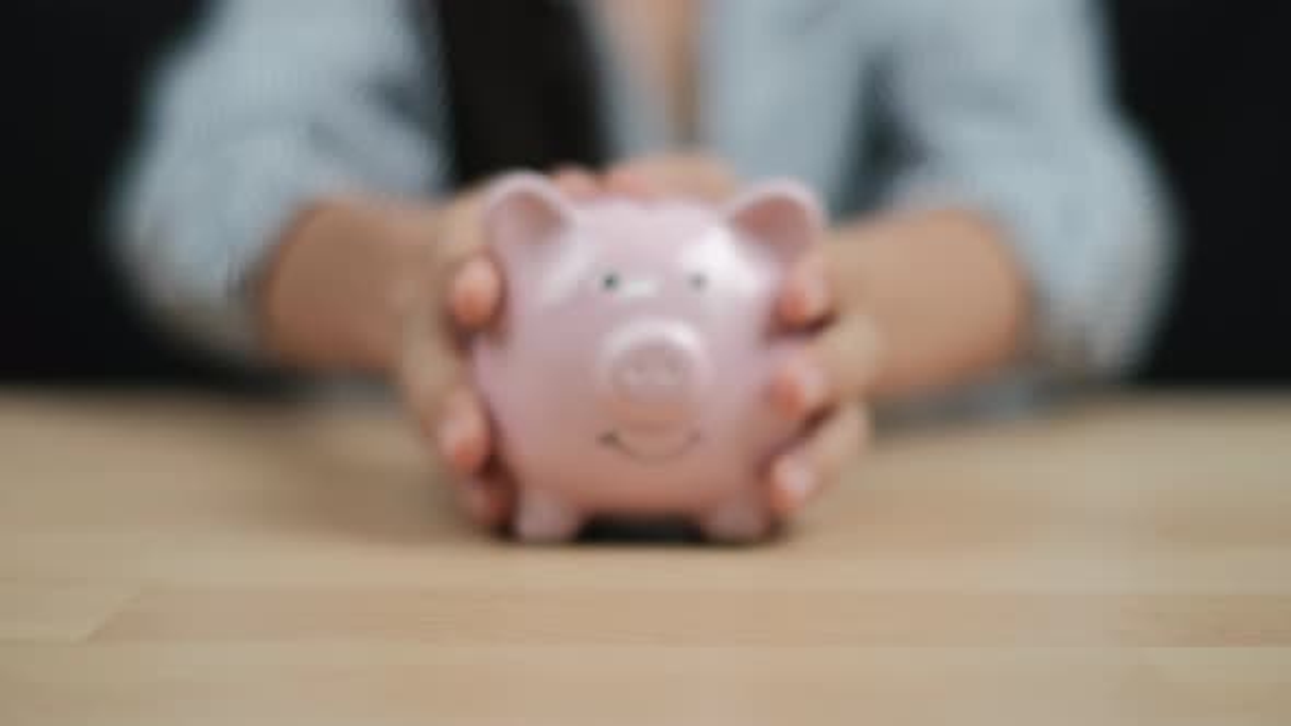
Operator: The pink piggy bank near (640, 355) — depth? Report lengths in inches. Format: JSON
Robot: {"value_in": 23.1}
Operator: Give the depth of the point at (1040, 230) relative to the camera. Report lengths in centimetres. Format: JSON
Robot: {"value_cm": 83.6}
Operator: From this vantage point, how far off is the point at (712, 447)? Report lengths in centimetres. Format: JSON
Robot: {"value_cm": 60.2}
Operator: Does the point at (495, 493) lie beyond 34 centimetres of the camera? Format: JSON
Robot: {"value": true}
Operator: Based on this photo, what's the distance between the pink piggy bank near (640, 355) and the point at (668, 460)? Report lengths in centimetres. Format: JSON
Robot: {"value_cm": 3.5}
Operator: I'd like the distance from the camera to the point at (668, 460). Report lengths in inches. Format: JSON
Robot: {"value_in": 23.7}
